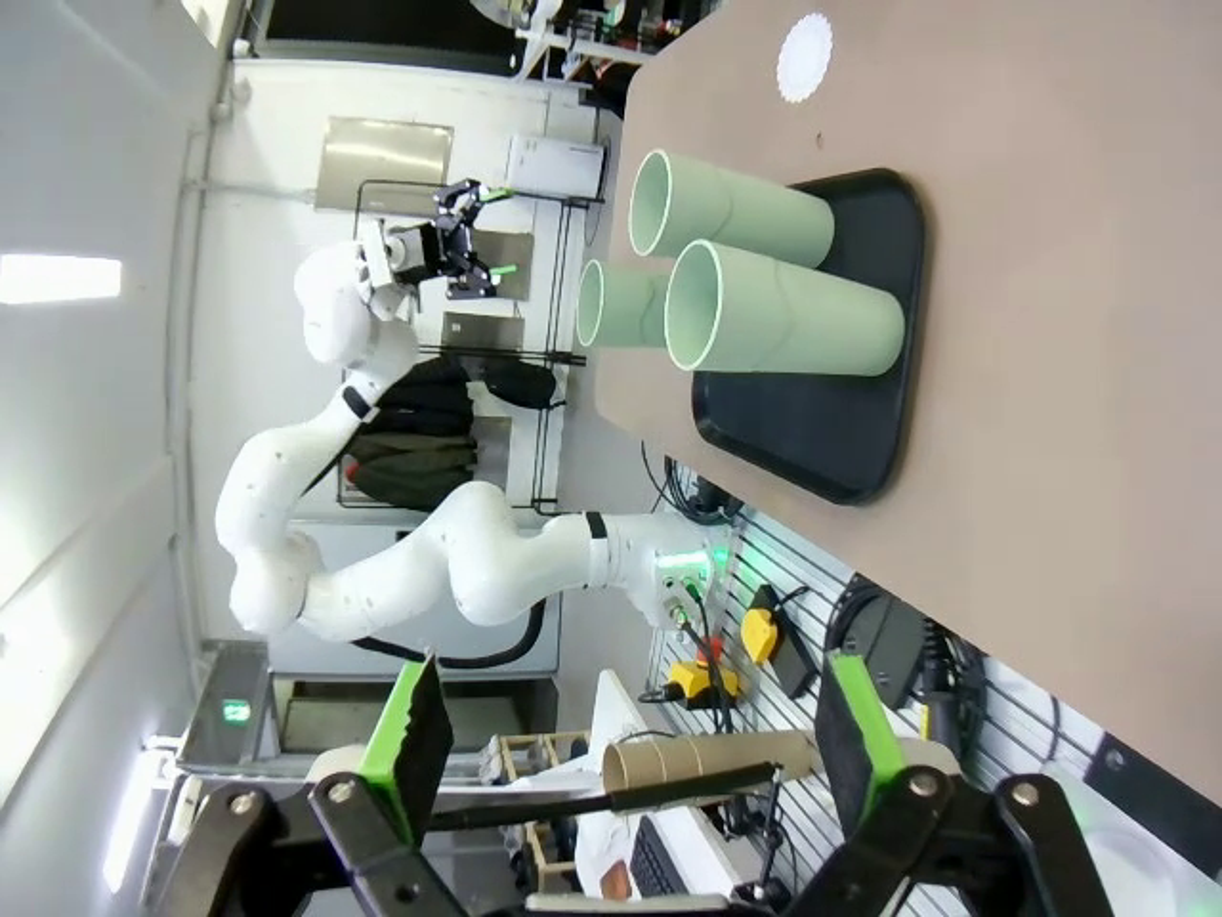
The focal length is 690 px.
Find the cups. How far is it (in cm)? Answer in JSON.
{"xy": [793, 325], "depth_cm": 43.2}
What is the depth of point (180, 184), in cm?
340.3
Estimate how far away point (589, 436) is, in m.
4.072
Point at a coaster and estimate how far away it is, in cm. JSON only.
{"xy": [806, 58], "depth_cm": 56.6}
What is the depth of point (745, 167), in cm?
69.1
